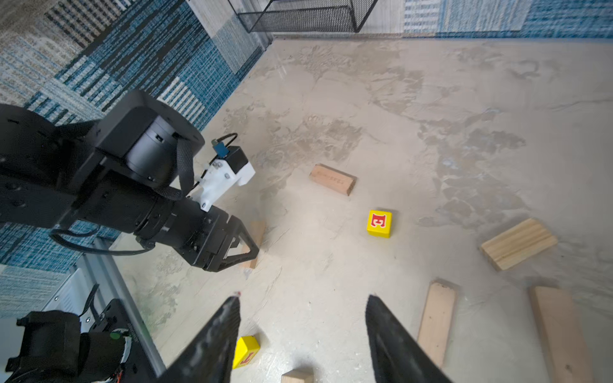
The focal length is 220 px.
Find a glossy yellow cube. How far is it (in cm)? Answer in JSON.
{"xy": [380, 218], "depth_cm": 29.0}
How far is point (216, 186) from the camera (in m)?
0.282
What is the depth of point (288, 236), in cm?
35.4
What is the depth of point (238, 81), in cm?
71.3
